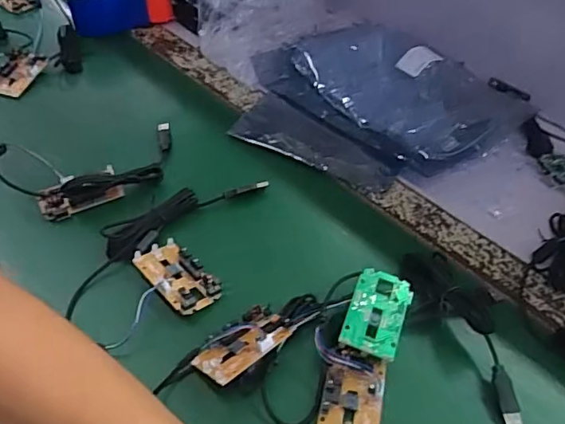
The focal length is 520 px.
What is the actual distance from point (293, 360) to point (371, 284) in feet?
0.304

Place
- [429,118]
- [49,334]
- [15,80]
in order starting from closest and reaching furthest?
[49,334] → [429,118] → [15,80]

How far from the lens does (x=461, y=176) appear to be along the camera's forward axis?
1.919 ft

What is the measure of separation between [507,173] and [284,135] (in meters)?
0.263

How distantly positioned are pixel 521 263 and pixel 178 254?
331 millimetres

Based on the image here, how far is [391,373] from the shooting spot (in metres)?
0.416

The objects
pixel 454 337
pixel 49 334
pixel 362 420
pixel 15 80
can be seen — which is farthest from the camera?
pixel 15 80

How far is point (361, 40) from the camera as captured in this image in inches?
27.84

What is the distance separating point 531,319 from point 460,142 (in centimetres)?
22.9

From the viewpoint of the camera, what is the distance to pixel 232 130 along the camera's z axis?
2.012 ft

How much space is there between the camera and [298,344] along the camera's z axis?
0.423 meters

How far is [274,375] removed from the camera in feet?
1.332

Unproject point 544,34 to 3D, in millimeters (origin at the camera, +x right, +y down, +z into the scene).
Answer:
(358, -242, 706)

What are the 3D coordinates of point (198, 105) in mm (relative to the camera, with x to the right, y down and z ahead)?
(-108, -138, 670)

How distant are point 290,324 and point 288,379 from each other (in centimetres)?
4.2

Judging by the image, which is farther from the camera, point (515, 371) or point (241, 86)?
point (241, 86)

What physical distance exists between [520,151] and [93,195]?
49.3 centimetres

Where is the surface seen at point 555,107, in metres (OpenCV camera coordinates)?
(0.380, -0.146, 0.720)

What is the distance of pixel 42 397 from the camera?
259mm

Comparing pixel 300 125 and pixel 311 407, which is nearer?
pixel 311 407

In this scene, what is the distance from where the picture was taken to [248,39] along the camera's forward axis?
72.5cm

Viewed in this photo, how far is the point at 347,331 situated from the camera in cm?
41.1
